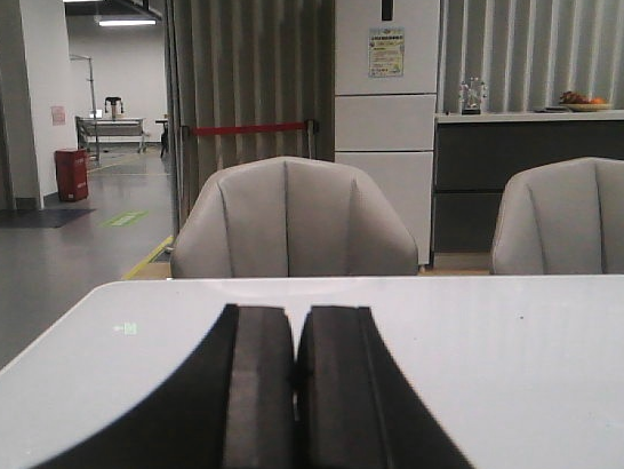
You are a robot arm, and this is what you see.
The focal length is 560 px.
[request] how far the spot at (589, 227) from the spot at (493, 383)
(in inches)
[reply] Approximately 24.9 in
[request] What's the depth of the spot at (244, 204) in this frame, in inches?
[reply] Approximately 45.6 in
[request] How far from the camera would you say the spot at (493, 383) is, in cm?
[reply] Approximately 58.3 cm
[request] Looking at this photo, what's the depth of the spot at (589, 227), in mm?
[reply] Approximately 1090 mm
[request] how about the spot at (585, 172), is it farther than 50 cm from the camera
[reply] Yes
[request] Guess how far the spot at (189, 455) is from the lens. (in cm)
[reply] Approximately 7.0 cm
